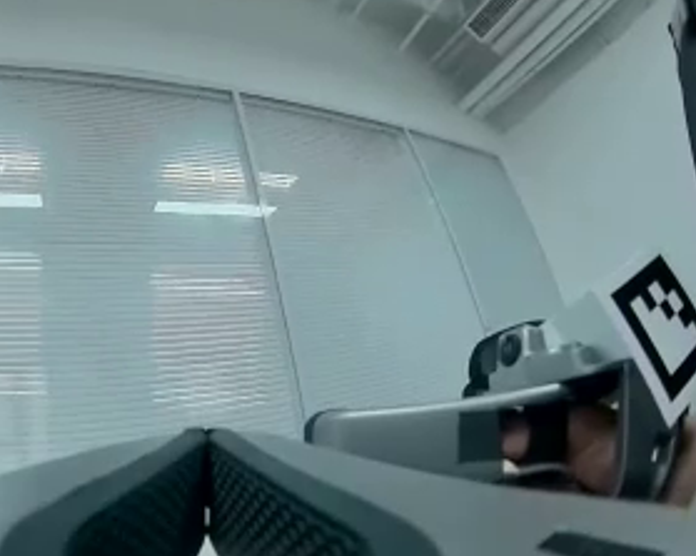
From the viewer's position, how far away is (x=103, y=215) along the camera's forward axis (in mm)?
928

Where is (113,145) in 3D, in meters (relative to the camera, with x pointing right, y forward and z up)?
(-0.750, 1.022, 0.444)

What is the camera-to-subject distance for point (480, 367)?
4.071 ft

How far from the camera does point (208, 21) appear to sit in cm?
152.8

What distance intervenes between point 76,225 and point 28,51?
806 mm

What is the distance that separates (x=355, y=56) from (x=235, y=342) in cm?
192.0

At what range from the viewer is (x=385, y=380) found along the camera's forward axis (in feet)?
4.388

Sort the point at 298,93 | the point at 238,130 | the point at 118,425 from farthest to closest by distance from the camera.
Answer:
the point at 298,93
the point at 238,130
the point at 118,425

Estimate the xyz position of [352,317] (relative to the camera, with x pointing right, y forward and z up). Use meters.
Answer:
(0.019, 1.346, -0.137)

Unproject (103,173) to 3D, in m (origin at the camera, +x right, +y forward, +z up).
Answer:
(-0.744, 0.969, 0.331)

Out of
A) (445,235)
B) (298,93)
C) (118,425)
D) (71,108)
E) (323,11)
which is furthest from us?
(323,11)

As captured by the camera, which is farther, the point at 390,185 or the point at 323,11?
the point at 323,11

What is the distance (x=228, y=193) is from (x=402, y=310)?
0.791 metres

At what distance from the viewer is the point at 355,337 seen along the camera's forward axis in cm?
132.2

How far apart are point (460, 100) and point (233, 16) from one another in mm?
1750

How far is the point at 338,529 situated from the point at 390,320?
1.397 m

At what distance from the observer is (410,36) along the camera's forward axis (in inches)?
94.53

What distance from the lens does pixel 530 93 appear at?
263.4cm

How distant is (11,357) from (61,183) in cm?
55.2

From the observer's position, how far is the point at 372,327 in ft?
4.552

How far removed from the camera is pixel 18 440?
0.621m

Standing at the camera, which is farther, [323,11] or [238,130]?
[323,11]

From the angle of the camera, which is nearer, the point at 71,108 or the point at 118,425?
the point at 118,425
